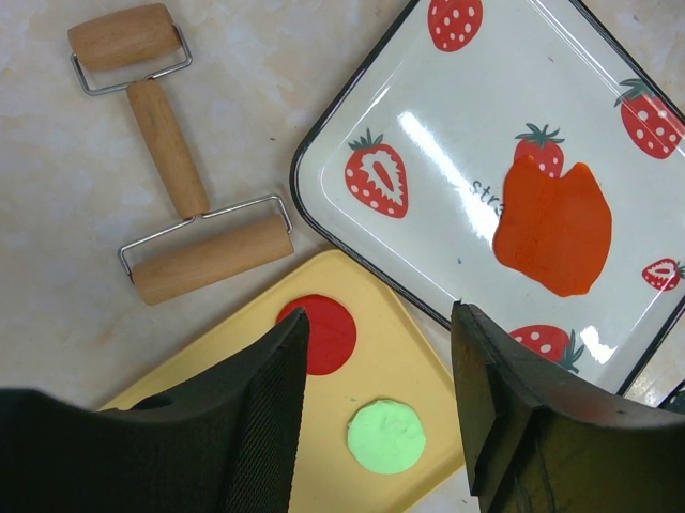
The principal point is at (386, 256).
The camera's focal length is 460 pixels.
- Please provide the camera-relative position of the wooden roller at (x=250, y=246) as an (x, y, z) triple in centimeters, using the convention x forward, y left, z up.
= 31.5, 9.2, 0.7
- What translation vector, in centimeters, points from the camera to the round green clay disc? Axes: x forward, y left, z up.
= 38.0, 0.0, -14.7
